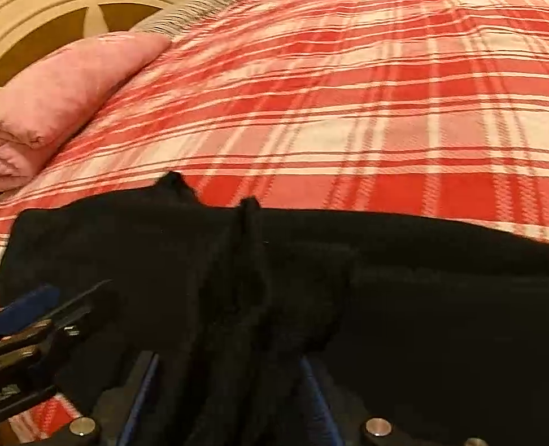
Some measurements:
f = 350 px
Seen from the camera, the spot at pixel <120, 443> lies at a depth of 0.062 m.
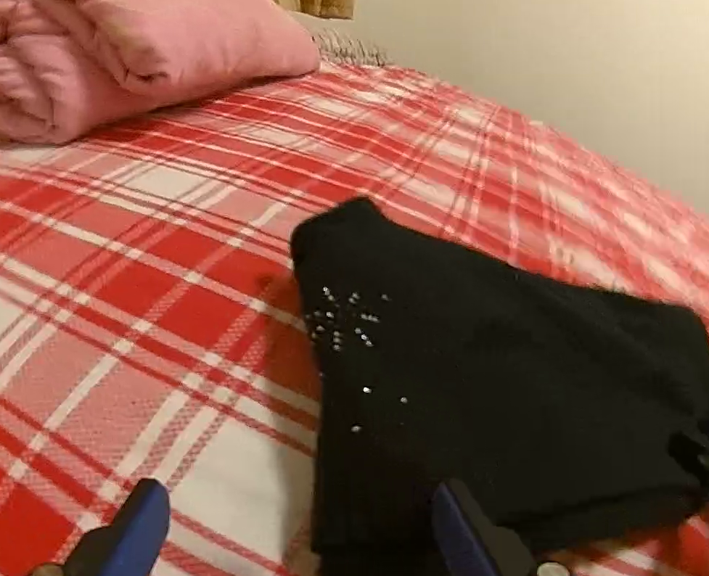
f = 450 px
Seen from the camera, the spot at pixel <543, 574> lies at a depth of 0.068 m.
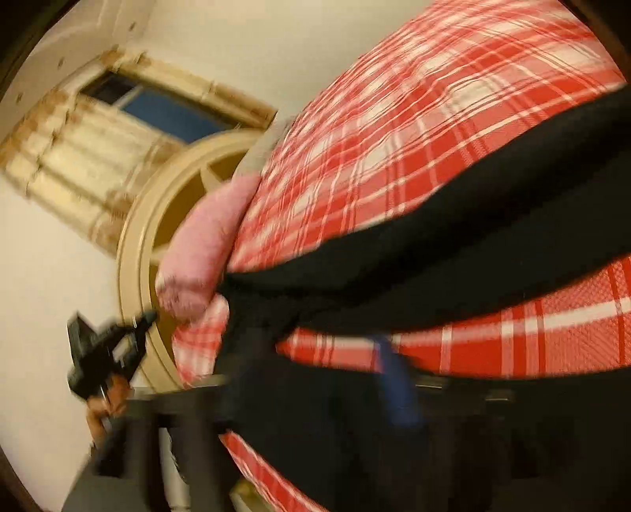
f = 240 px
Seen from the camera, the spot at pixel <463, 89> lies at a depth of 0.189 m.
